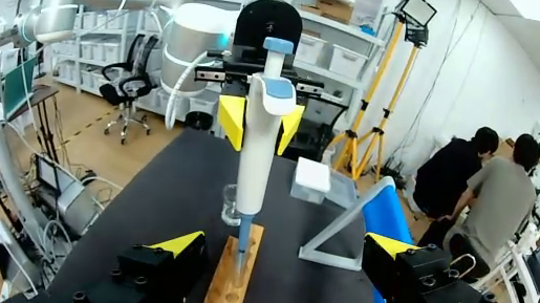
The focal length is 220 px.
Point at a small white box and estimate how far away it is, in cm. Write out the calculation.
Position in the image: (310, 186)
Edge pixels: (295, 177), (329, 185)
Size in the image = √((329 - 295)² + (185 - 177)²) = 35 px
True size ≈ 10.7 cm
Depth = focal length · true size / size in the image = 220 · 10.7 / 35 = 67.3 cm
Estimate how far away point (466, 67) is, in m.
1.816
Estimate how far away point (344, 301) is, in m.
0.408
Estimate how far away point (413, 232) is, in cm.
183.1
